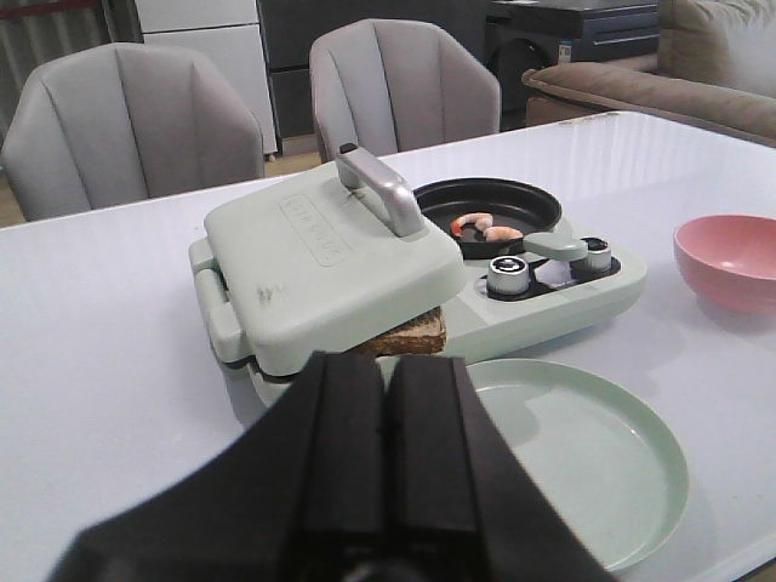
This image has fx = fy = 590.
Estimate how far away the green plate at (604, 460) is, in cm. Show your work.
Physical size ≈ 15.8 cm
Edges: (531, 360), (665, 540)
Apparent size = √((665 − 531)² + (540 − 360)²) = 224 px
Distance = focal length × physical size ÷ apparent size = 590 × 15.8 ÷ 224 = 41.6 cm
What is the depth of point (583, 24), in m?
2.023
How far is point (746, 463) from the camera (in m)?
0.400
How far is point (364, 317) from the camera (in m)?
0.405
